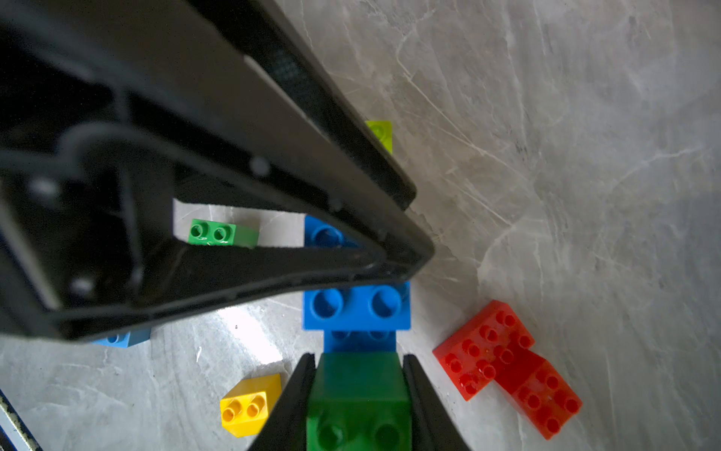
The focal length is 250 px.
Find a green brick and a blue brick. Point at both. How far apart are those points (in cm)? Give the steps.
Green brick: pixel (359, 401), depth ~ 7.4 cm
Blue brick: pixel (371, 307), depth ~ 7.4 cm
Difference across the image ~ 2.6 cm
Depth difference = 7.4 - 7.4 = 0.0 cm
Distance = sqrt(difference across the image**2 + depth difference**2) = sqrt(2.6**2 + 0.0**2) = 2.6 cm
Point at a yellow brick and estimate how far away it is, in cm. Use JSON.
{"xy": [249, 401], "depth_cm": 16.9}
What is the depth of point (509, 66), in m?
0.227
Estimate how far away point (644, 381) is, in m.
0.193
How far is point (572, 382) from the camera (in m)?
0.194
